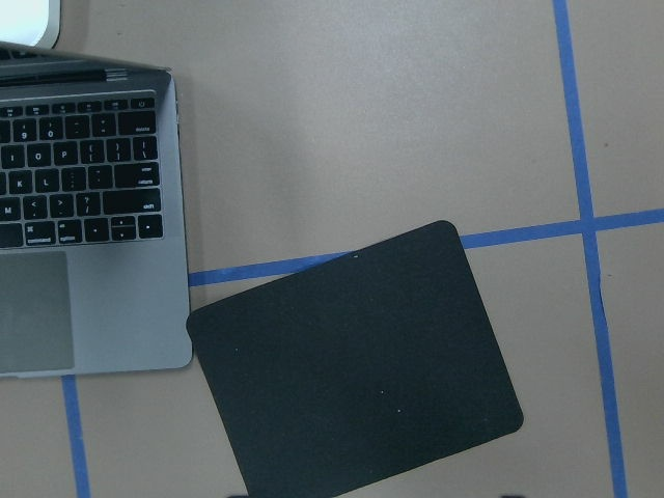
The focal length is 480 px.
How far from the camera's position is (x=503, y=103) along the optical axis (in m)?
0.348

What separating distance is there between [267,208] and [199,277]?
7.1cm

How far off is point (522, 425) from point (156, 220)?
0.998ft

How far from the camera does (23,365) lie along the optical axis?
0.343 metres

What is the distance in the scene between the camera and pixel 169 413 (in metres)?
0.349

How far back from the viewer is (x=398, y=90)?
34.8cm

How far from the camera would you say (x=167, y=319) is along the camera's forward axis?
343 mm

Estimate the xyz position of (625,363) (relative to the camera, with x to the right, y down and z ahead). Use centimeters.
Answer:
(21.5, 8.5, 35.0)

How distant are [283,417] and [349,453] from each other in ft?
0.179

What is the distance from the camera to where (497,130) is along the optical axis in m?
0.348

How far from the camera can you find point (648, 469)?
0.351 metres

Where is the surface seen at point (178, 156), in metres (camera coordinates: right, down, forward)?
(-0.109, -0.065, 0.342)

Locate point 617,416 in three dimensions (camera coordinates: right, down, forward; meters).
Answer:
(0.210, 0.124, 0.350)

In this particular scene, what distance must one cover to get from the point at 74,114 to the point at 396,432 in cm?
32.6

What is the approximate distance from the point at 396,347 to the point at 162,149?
0.722 feet

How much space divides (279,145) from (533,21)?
0.206 m

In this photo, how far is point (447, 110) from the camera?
1.142ft

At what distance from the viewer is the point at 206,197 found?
349 millimetres
